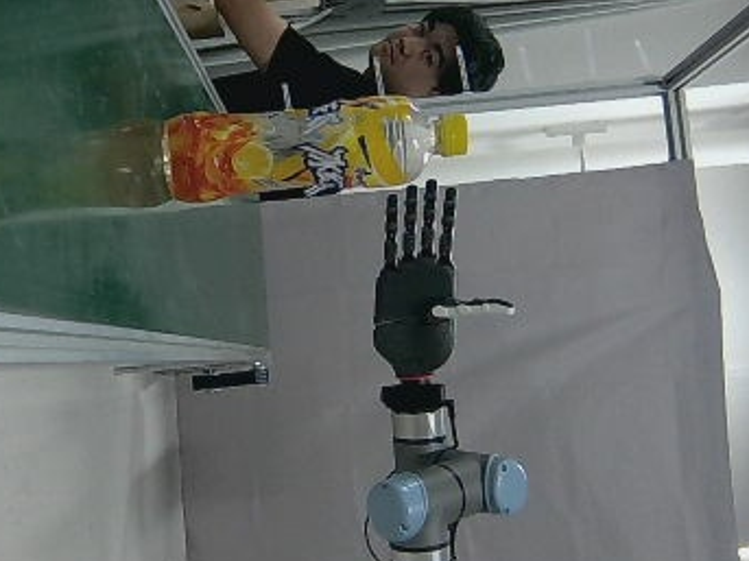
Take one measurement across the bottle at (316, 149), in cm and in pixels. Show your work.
Real size: about 6.3 cm
Endpoints: (313, 109), (320, 192)
Size in pixels = sqrt((320 - 313)^2 + (192 - 109)^2) = 83 px
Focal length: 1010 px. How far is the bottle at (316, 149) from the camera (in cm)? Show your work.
Depth = focal length * real size / size in pixels = 1010 * 6.3 / 83 = 76.7 cm
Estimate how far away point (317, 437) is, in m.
1.769
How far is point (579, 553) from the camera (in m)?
1.697
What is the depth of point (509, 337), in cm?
175.2
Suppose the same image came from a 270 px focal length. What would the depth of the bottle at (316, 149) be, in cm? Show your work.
Depth = focal length * real size / size in pixels = 270 * 6.3 / 83 = 20.5 cm
